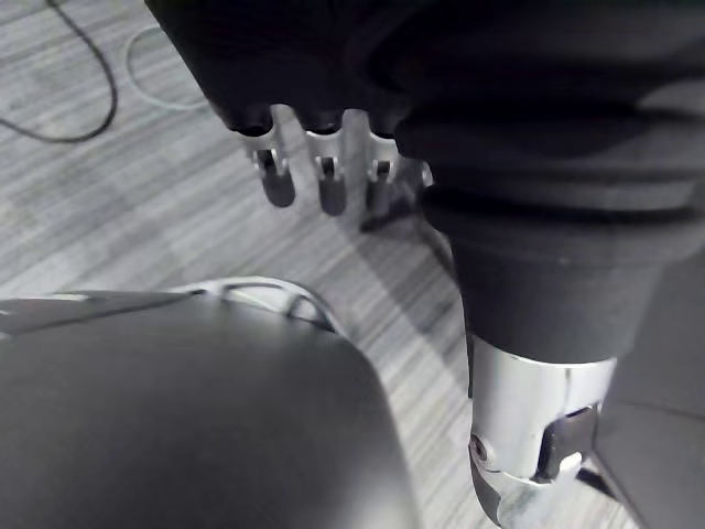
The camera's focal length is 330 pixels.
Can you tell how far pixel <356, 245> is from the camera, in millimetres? Approx. 655 mm
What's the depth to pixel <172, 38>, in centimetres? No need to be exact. Approx. 6 cm
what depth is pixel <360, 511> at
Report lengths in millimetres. Approx. 131 mm
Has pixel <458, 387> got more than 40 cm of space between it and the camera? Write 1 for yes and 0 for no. 1
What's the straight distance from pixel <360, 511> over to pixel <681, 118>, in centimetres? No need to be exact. Approx. 15 cm
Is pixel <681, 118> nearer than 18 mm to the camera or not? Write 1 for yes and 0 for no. 0
